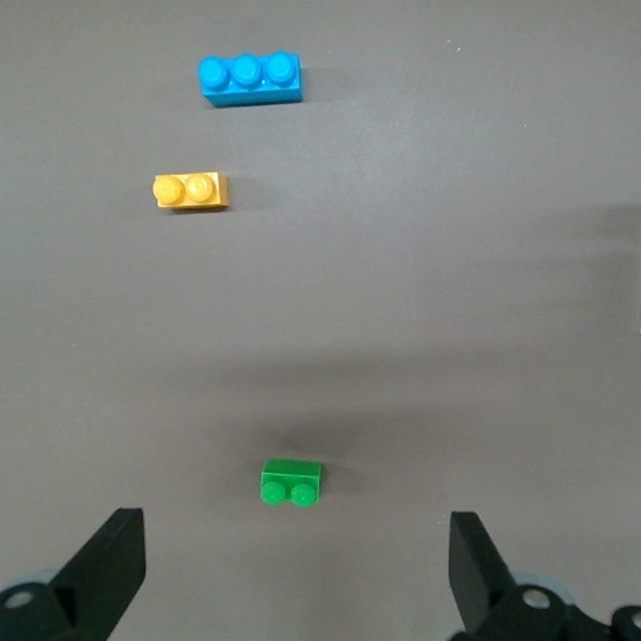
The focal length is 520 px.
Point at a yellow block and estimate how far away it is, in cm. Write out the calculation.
Position in the image: (175, 190)
Edges: (152, 190), (226, 190)
Apparent span = 226 - 152 = 74 px
True span ≈ 7.0 cm
Depth = focal length * true span / apparent span = 520 * 7.0 / 74 = 49.2 cm
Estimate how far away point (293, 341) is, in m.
0.569
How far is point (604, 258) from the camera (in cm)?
54.6
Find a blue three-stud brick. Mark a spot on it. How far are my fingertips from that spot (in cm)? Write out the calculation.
Where the fingertips would meet: pixel (300, 521), depth ≈ 16.4 cm
Blue three-stud brick: pixel (246, 79), depth ≈ 47.8 cm
Ahead = object depth - fingertip depth = 47.8 - 16.4 = 31.4 cm
Right of the fingertips ≈ -7.0 cm
Down from the fingertips ≈ -29.1 cm
Total distance = sqrt(ahead^2 + right^2 + down^2) = sqrt(31.4^2 + (-7.0)^2 + (-29.1)^2) = 43.4 cm
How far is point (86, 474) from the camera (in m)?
0.600
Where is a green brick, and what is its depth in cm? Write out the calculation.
Position in the image: (291, 481)
Edges: (262, 481), (320, 486)
Apparent span = sqrt((320 - 262)^2 + (486 - 481)^2) = 58 px
True span ≈ 6.1 cm
Depth = focal length * true span / apparent span = 520 * 6.1 / 58 = 54.7 cm
